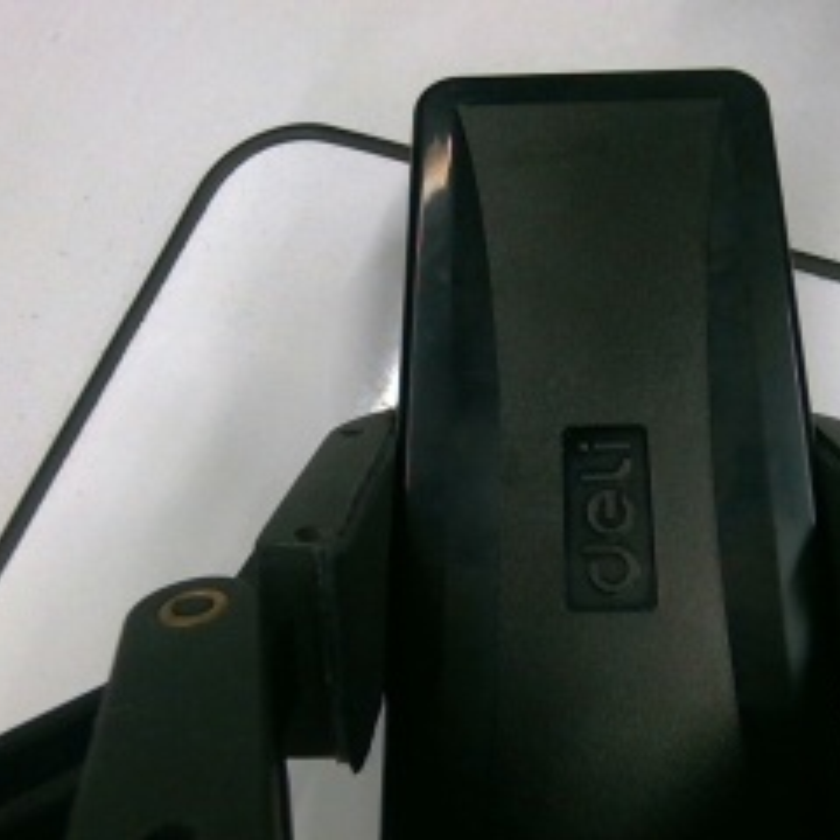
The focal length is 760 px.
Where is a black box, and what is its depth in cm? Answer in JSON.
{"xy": [603, 435], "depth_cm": 8.3}
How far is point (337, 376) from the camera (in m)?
0.13
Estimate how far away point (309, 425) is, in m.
0.13
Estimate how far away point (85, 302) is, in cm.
14.6
